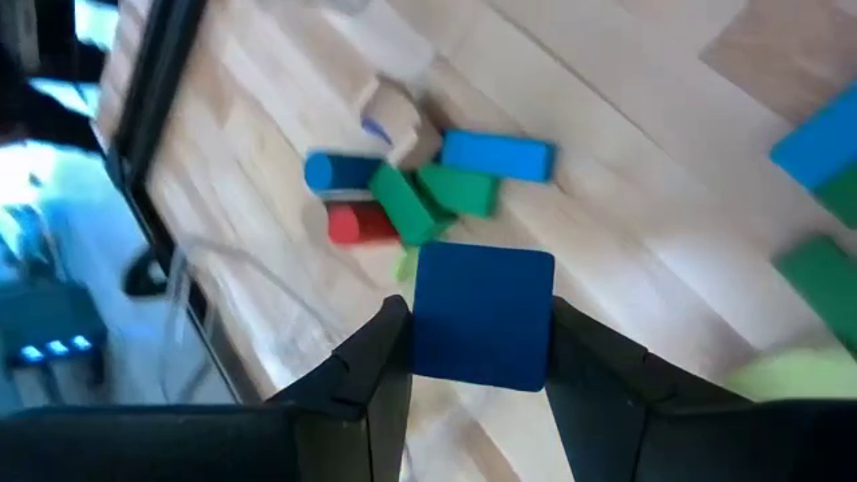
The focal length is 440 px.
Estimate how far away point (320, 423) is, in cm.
4.3
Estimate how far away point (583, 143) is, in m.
0.26
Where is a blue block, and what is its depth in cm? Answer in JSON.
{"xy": [484, 296], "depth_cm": 9.5}
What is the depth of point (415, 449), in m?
0.36
